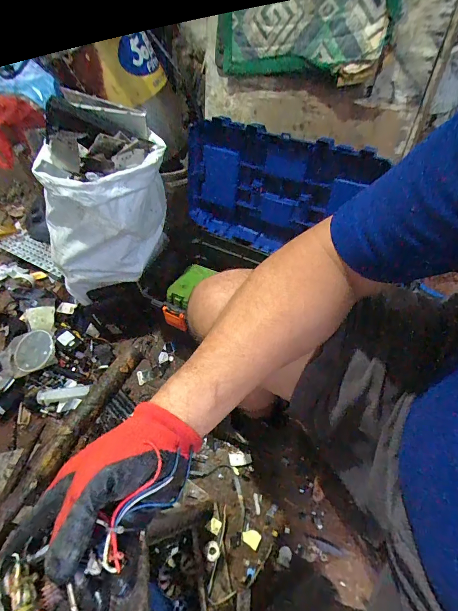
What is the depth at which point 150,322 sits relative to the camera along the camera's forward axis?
35.46 inches

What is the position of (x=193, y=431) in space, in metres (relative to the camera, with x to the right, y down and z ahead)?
(-0.032, 0.111, 0.288)

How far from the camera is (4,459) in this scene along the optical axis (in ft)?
1.480

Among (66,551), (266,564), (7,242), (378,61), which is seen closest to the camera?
(66,551)

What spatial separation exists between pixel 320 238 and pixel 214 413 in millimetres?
194

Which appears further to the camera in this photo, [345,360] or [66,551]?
[345,360]

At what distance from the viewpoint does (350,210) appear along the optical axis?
73.3cm

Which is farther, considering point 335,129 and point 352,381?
point 335,129

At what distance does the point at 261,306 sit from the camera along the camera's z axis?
31.6cm

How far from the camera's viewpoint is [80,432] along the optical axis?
441mm

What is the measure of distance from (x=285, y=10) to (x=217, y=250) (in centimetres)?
50.7

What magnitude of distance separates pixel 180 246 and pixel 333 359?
0.667 meters

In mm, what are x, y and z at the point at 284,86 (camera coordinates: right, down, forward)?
(114, -451, 675)

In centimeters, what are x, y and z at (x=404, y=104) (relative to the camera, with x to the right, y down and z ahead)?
(33.0, -37.9, 61.9)

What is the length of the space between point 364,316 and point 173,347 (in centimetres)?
62.9

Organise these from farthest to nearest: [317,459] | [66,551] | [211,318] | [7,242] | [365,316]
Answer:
[7,242] > [317,459] > [211,318] > [365,316] > [66,551]

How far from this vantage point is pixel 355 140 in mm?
724

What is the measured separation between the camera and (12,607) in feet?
0.673

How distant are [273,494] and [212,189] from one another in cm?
73.5

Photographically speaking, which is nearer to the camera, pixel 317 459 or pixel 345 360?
pixel 345 360

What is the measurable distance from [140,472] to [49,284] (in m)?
0.964

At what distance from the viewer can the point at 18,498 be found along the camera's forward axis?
403mm

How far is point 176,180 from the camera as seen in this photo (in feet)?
2.896
